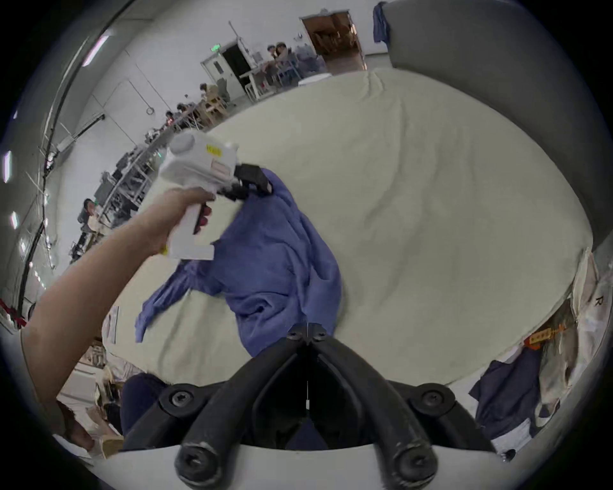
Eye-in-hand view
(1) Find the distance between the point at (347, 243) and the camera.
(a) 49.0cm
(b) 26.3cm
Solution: b
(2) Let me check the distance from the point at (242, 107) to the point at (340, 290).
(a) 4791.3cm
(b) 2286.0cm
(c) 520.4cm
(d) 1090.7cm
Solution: c
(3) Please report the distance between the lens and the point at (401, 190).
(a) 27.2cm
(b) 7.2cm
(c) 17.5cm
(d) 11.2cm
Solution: a
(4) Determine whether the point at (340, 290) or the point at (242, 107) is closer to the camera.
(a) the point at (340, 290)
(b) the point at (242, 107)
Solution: a
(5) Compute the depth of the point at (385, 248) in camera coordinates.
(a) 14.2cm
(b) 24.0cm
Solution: b
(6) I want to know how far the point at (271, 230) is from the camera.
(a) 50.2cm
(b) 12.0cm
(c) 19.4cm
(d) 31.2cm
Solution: d
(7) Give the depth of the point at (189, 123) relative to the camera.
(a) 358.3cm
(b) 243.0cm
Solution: a
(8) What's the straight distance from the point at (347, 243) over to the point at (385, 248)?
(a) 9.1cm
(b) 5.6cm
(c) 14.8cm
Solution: b
